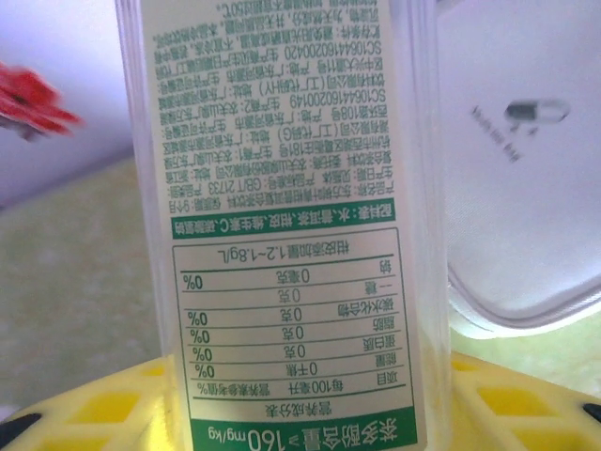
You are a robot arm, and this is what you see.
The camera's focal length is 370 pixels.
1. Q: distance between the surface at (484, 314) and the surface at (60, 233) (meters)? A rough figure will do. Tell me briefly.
The surface at (60, 233) lies at a distance from the surface at (484, 314) of about 0.47 m.
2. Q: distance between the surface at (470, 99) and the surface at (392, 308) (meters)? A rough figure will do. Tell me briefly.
The surface at (392, 308) lies at a distance from the surface at (470, 99) of about 0.26 m.
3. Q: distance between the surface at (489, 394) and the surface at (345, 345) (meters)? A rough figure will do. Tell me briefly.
The surface at (345, 345) lies at a distance from the surface at (489, 394) of about 0.03 m.
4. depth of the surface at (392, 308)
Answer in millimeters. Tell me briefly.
Seen from the camera, the surface at (392, 308) lies at a depth of 62 mm.
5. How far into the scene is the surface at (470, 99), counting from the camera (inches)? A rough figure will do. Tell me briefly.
Relative to the camera, the surface at (470, 99) sits at a depth of 11 in.
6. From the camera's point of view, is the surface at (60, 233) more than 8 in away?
Yes
